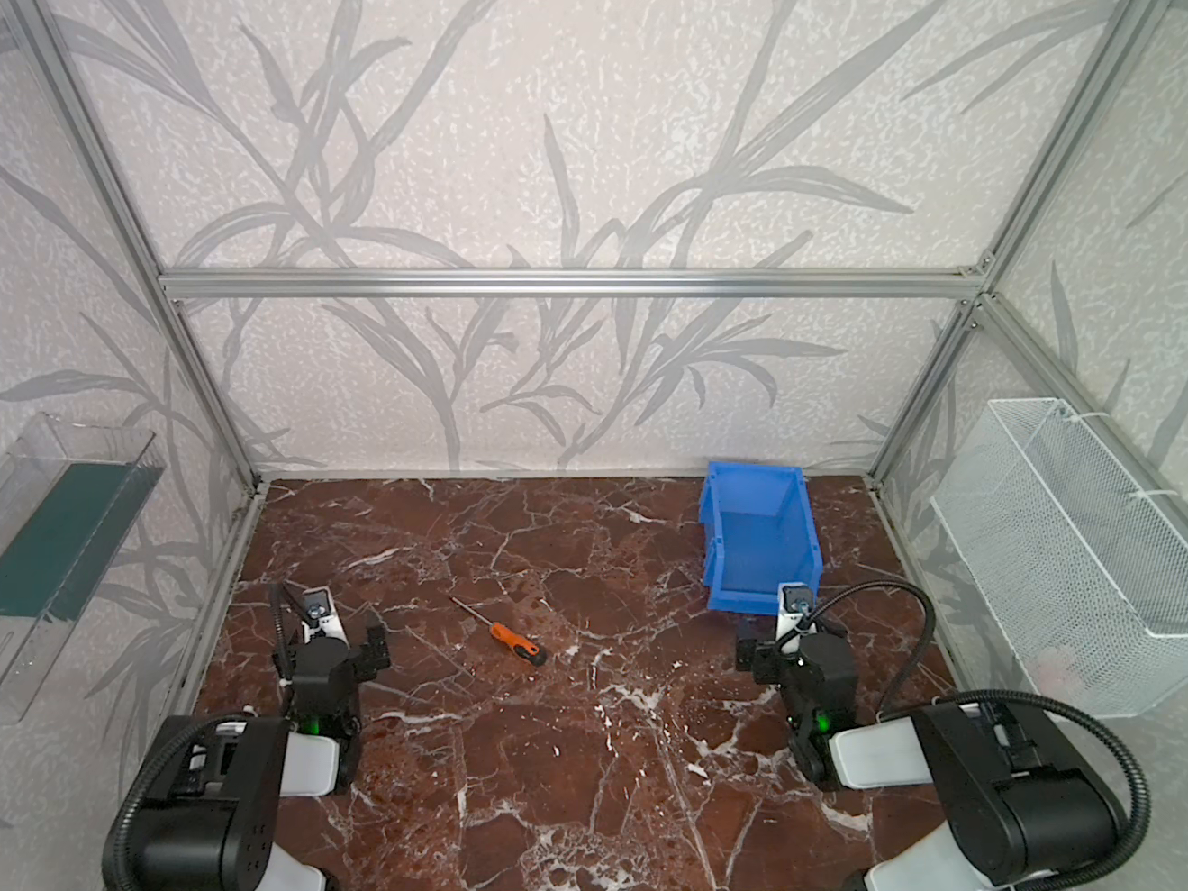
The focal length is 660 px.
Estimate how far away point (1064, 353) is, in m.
0.858
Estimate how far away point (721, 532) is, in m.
1.009
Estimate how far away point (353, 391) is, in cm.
113.3
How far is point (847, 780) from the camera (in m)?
0.679
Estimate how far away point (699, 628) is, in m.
1.034
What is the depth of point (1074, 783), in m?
0.475
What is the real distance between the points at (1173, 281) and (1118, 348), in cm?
8.7
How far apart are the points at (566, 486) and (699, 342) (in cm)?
34.3
